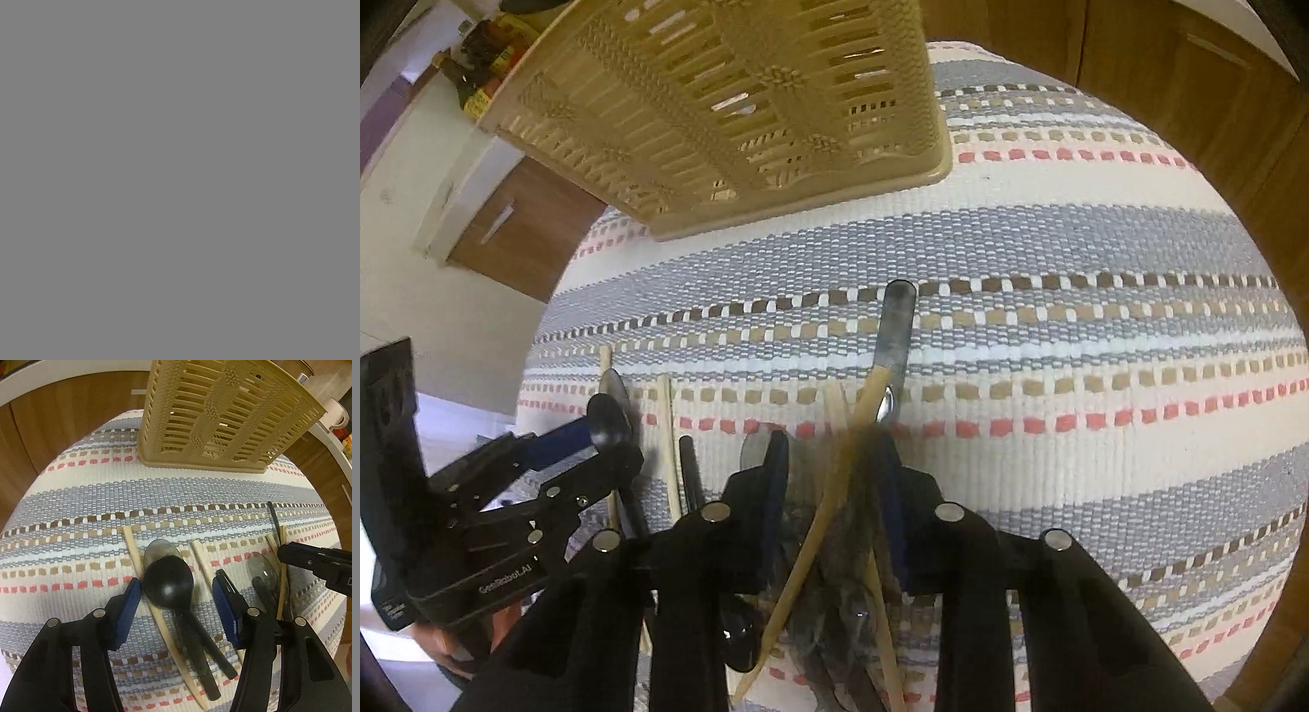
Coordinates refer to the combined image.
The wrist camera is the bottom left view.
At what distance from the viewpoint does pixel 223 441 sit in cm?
14.3

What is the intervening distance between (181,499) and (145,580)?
86 millimetres

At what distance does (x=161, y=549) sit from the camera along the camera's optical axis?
0.438 feet

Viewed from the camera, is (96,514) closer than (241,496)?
Yes

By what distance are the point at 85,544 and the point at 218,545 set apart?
12.0 centimetres

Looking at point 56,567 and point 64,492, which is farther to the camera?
point 64,492

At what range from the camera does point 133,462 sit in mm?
165

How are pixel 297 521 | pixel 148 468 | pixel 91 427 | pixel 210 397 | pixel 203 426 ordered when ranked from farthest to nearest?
pixel 91 427
pixel 297 521
pixel 148 468
pixel 203 426
pixel 210 397

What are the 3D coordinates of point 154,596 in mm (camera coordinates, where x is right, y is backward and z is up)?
(-15, -111, -42)

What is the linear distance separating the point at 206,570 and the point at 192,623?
4.9 centimetres

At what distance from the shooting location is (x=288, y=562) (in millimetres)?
148

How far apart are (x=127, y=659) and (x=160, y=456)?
0.623 feet

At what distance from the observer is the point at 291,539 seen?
0.186 metres

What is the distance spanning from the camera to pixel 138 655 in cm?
10.6

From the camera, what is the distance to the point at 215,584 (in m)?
0.110

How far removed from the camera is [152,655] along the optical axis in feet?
0.357

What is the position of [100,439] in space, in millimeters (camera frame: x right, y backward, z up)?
(-94, -165, 120)

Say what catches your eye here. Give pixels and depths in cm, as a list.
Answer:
- basket (221,414): 11.0 cm
- black spoon (169,583): 11.0 cm
